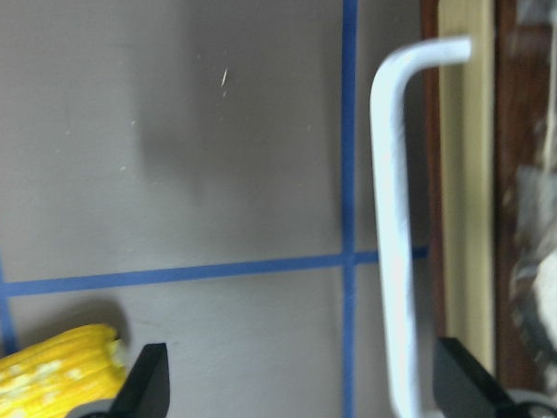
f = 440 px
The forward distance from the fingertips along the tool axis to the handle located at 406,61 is 0.9 centimeters.
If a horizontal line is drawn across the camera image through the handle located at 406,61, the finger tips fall below it.
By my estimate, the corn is 26.2 centimeters from the camera.
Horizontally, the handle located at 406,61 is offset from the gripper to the right.
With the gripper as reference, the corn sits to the left.
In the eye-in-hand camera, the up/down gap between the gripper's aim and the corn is 6.0 centimeters down.
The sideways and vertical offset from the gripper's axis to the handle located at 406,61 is 3.9 centimeters right and 10.5 centimeters up.
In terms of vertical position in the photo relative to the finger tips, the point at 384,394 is further down.
